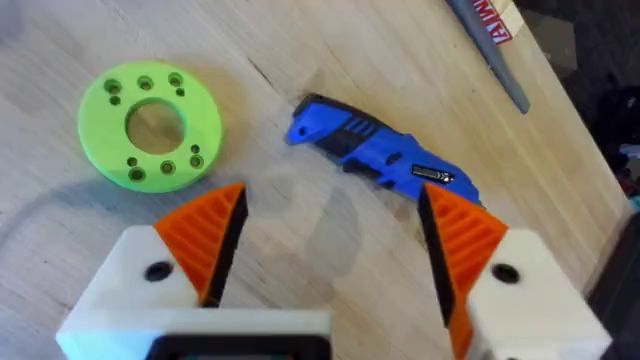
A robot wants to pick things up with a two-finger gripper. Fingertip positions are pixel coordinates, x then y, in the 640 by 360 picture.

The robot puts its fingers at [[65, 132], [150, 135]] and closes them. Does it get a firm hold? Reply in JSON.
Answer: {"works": true}

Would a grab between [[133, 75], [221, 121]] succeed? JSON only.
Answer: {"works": false, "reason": "finger_hits_object"}

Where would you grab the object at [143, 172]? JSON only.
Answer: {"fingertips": [[76, 160], [217, 169]]}

